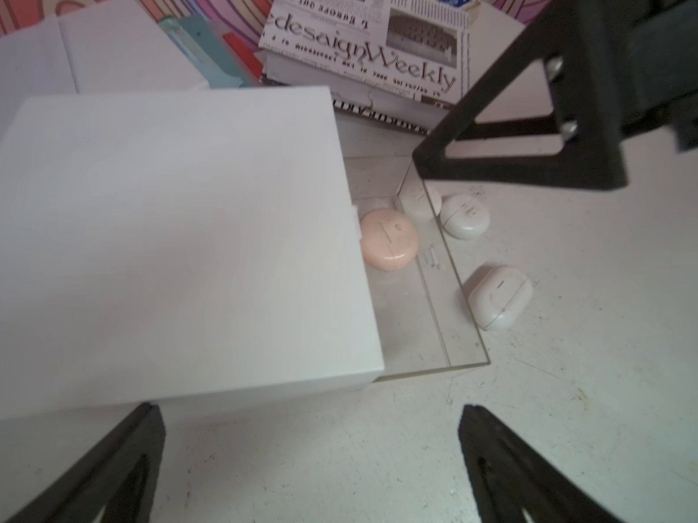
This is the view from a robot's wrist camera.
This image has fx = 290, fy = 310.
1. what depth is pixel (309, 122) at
0.160 m
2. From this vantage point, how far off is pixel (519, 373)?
0.263 m
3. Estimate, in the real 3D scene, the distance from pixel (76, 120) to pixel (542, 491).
0.228 m
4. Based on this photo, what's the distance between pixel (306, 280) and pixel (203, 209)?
0.056 m
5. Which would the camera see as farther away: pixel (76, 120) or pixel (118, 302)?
Pixel (76, 120)
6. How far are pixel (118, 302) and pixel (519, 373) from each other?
0.290 m
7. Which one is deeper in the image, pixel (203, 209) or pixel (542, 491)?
Pixel (203, 209)
